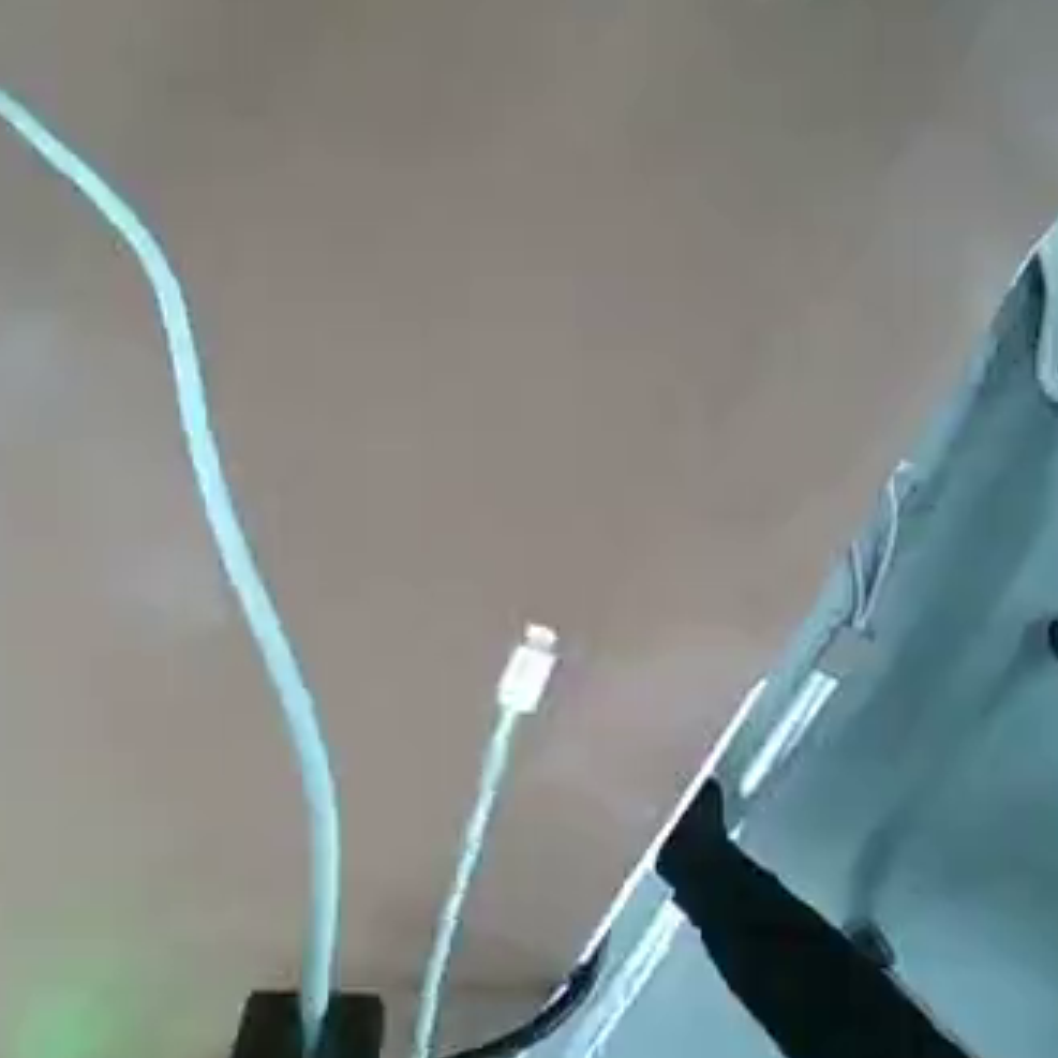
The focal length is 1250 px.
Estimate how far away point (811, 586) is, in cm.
55.1
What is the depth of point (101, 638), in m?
0.537
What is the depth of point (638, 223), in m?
0.486
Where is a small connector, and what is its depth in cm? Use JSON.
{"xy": [532, 660], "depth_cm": 55.0}
